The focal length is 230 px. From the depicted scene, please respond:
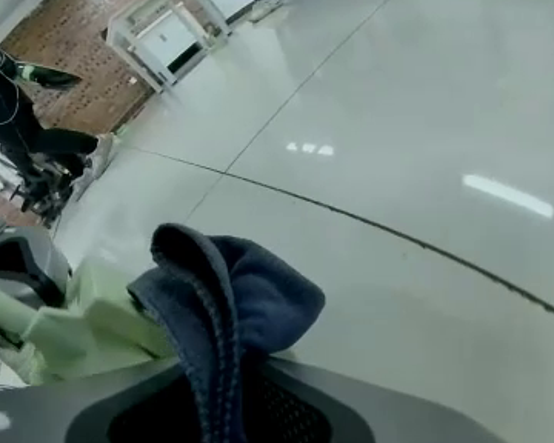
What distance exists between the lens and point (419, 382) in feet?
0.323

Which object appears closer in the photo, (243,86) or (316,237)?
(316,237)

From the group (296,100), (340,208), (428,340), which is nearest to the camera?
(428,340)

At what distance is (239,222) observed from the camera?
0.237 metres

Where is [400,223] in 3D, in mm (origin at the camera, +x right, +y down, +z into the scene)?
(83, 1, 153)

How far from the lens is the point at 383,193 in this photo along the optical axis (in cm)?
17.3

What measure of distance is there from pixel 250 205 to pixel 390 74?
0.754 ft

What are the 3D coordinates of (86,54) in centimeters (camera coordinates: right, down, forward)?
(-262.8, -259.1, 234.1)

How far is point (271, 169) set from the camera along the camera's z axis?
259 millimetres

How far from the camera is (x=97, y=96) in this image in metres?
2.638

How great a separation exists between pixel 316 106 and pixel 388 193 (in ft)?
0.573

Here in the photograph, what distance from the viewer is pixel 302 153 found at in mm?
250

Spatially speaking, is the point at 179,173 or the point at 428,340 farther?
the point at 179,173

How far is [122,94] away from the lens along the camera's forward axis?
2.874m

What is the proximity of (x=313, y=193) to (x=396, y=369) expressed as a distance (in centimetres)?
14.8

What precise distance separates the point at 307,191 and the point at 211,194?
14.0 cm

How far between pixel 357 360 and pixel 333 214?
0.349ft

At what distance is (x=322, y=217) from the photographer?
0.189 m

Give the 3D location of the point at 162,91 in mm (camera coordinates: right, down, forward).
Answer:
(-1121, -1379, 2065)

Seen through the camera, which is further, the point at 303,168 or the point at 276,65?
the point at 276,65

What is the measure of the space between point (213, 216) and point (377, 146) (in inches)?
7.35

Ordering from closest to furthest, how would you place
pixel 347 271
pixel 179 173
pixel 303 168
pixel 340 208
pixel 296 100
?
pixel 347 271, pixel 340 208, pixel 303 168, pixel 296 100, pixel 179 173

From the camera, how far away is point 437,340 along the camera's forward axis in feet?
0.348
